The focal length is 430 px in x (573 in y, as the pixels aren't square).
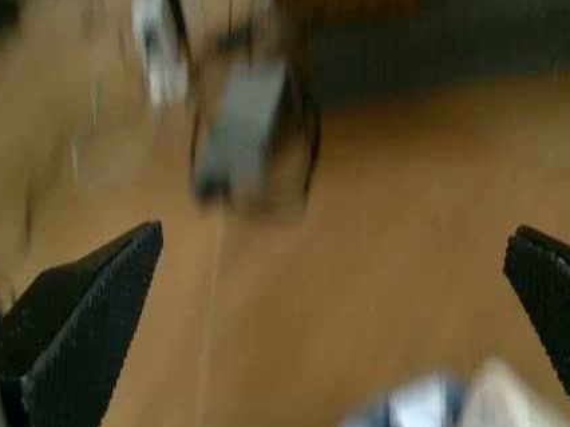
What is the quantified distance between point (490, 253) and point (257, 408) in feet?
1.165

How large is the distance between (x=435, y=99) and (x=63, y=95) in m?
0.807

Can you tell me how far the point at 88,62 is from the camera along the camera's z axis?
1059mm

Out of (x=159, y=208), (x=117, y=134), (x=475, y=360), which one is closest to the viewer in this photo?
(x=475, y=360)

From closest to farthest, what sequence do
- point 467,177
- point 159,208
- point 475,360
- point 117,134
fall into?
1. point 475,360
2. point 467,177
3. point 159,208
4. point 117,134

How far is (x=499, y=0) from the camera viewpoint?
2.617 ft

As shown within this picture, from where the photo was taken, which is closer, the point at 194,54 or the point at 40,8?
the point at 194,54

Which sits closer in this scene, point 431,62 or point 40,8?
point 431,62

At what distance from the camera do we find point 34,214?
2.673 ft

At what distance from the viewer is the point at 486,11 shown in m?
0.809

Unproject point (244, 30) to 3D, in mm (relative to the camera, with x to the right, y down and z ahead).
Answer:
(-91, -309, 993)

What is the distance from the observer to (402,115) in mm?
765

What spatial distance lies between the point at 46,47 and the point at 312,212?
33.48 inches

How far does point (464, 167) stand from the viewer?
26.67 inches

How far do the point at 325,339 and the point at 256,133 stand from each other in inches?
12.68

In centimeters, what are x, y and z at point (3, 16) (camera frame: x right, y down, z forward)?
(-80.5, -42.1, 127.8)

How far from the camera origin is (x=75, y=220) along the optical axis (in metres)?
0.784

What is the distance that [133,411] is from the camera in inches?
22.57

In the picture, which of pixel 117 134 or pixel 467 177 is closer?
pixel 467 177

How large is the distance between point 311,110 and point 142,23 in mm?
529

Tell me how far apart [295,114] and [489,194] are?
0.358 metres

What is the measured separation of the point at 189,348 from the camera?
60.5 centimetres

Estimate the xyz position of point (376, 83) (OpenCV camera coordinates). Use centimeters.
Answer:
(17.4, -18.3, 82.1)
